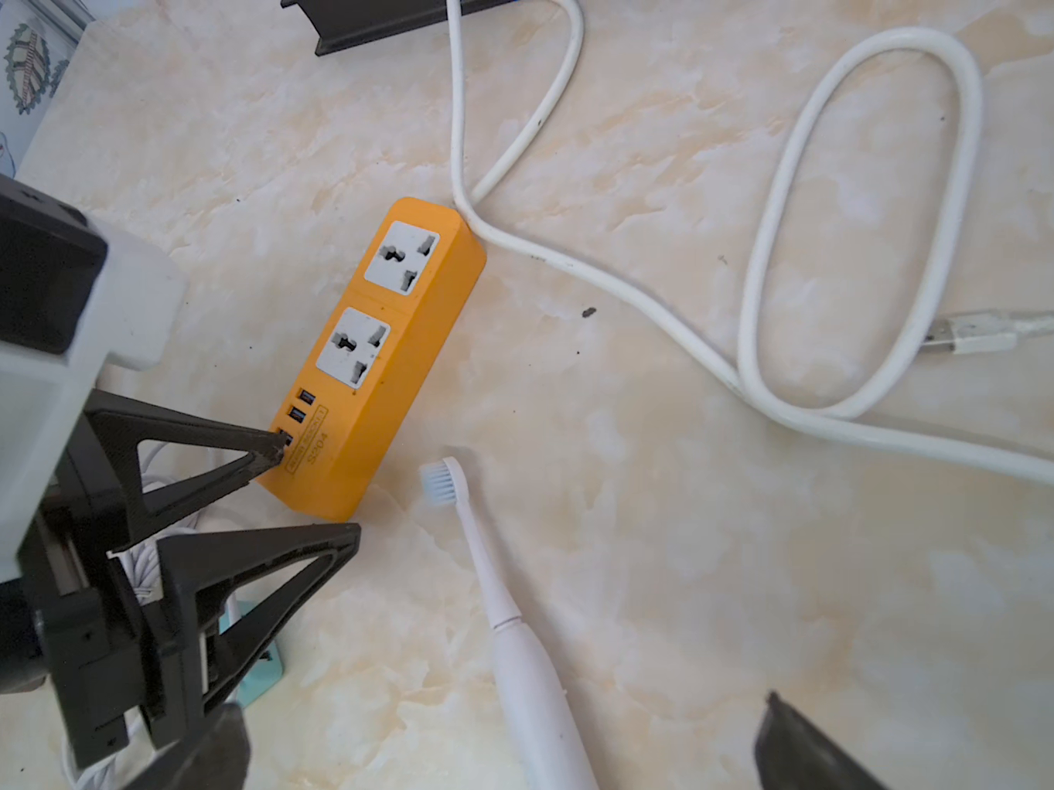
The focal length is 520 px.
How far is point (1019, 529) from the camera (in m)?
0.17
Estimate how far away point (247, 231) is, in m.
0.37
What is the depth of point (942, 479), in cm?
17.9
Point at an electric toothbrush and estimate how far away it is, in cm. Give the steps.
Pixel: (520, 675)
Opposite edges: (502, 707), (561, 687)
Size in the image = √((561 - 502)² + (707 - 687)²) = 62 px
Real size ≈ 2.3 cm
Depth = focal length · real size / size in the image = 520 · 2.3 / 62 = 19.3 cm
